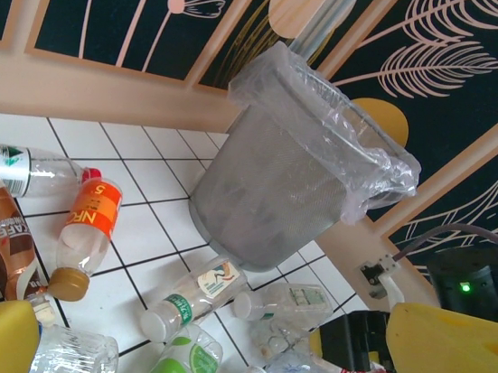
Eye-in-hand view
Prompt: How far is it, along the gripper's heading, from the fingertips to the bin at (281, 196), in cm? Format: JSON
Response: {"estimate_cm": 38.9}

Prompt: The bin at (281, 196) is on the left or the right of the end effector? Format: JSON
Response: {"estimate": "right"}

